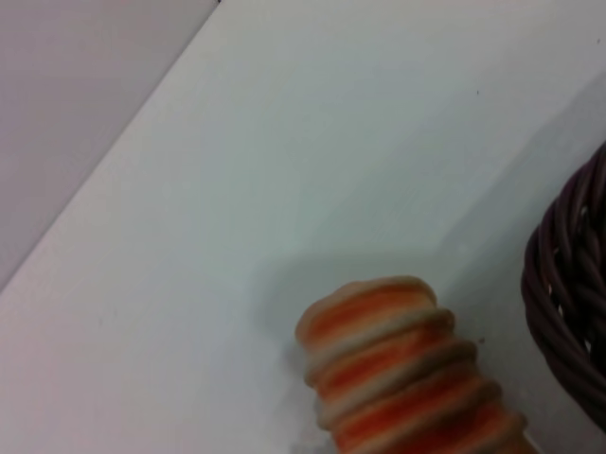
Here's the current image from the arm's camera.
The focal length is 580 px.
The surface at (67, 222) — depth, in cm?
28.7

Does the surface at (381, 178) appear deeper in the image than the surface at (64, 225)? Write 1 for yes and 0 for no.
0

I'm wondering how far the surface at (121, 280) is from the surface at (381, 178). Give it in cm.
12.6

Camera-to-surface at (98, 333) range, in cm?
26.0

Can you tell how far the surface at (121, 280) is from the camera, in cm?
26.6

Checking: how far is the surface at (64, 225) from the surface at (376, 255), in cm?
15.7

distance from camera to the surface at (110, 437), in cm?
24.1

